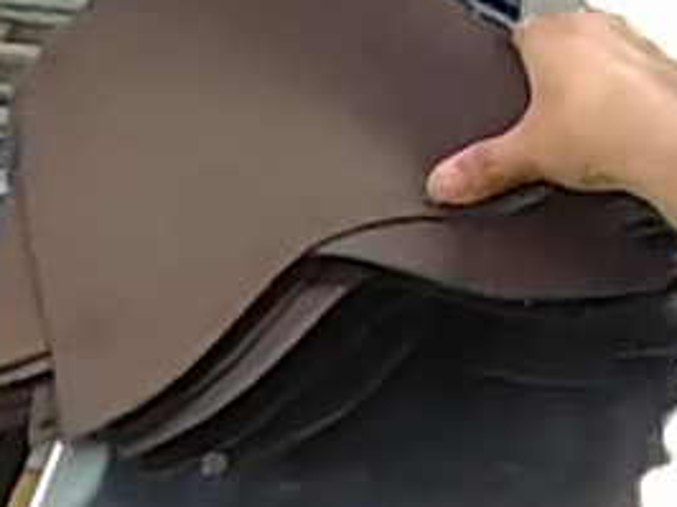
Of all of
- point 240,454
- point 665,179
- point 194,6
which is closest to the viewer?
point 665,179

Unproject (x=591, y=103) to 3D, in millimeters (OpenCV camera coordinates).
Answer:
(89, -53, 556)

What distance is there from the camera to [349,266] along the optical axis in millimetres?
608

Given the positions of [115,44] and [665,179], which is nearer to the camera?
[665,179]

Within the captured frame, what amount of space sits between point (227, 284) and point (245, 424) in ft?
0.417

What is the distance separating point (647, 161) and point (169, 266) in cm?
25.1

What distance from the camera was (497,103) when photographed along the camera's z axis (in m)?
0.632

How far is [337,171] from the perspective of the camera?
67.2 centimetres

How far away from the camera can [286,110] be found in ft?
2.205

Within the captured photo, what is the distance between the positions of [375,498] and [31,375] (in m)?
0.142

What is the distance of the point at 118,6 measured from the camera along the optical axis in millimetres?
672

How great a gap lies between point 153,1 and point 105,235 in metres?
0.108

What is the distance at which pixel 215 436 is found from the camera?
0.588m

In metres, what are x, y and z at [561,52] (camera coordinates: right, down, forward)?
(0.082, -0.074, 0.578)

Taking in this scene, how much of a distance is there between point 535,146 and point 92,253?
0.723 feet

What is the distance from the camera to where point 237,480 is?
61.7 cm

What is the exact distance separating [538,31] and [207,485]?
21.6 centimetres

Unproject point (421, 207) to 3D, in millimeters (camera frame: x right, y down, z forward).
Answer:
(33, -18, 642)

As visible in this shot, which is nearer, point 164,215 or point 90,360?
point 90,360

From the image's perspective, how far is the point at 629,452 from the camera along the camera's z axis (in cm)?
65.0

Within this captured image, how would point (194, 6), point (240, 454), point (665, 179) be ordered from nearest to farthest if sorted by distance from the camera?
point (665, 179) → point (240, 454) → point (194, 6)

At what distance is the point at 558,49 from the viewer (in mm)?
579

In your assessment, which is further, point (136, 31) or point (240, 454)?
point (136, 31)
